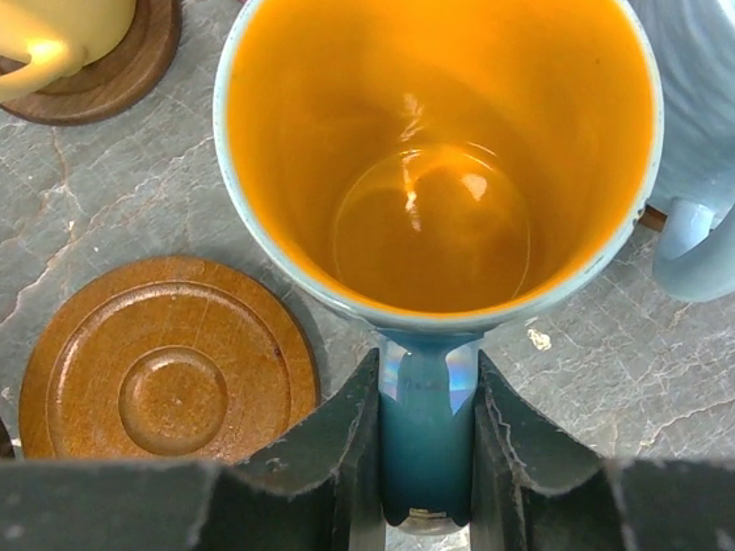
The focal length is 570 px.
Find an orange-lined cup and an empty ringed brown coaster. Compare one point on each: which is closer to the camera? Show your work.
Orange-lined cup: pixel (439, 148), depth ≈ 16.3 cm
Empty ringed brown coaster: pixel (168, 366), depth ≈ 21.3 cm
Compare the depths: 16.3 < 21.3
Closer to the camera: orange-lined cup
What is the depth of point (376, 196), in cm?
16.1
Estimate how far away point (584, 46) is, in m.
0.118
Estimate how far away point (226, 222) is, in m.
0.227
